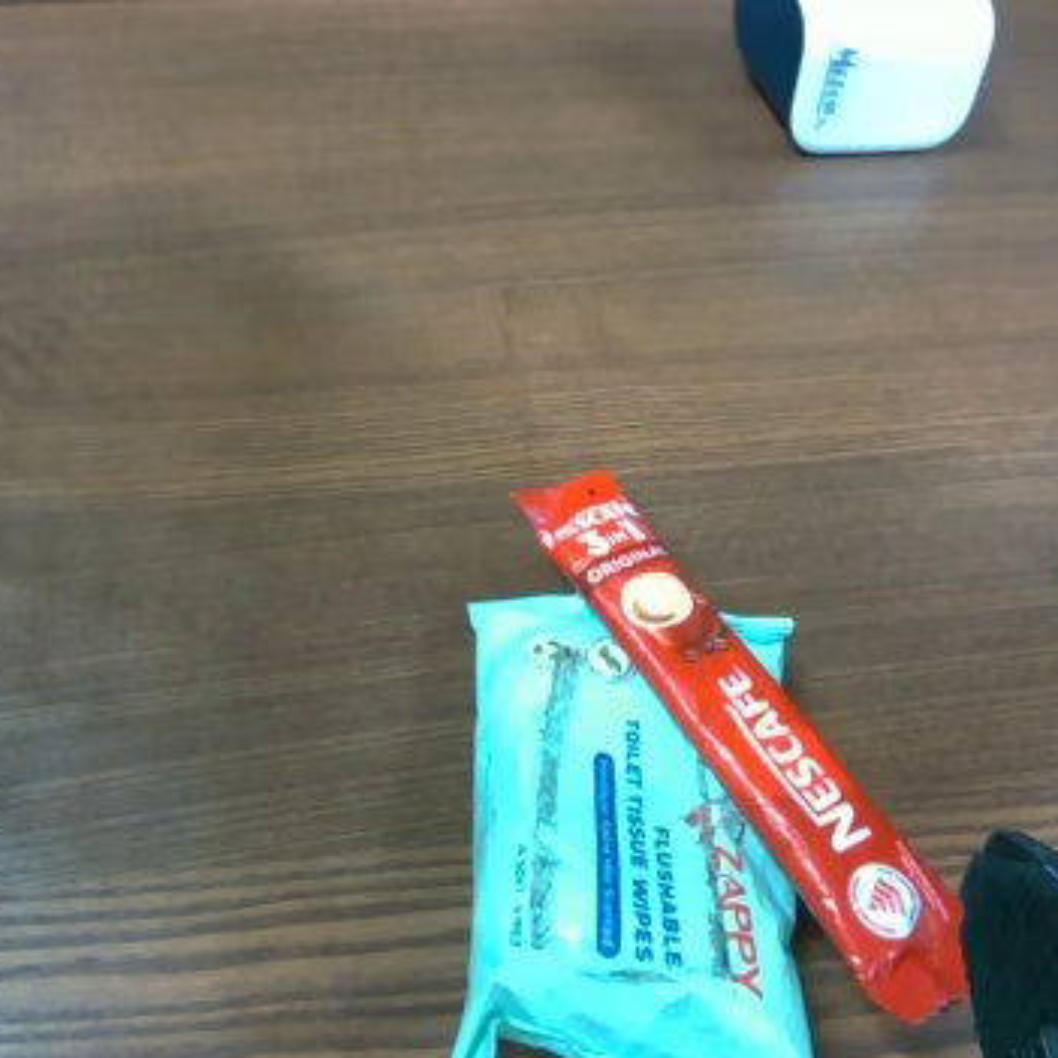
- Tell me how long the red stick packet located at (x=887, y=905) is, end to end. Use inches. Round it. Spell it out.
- six inches
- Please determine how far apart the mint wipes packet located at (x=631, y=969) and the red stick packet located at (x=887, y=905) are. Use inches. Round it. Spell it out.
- two inches
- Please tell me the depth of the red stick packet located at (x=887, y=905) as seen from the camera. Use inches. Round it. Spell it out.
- eight inches
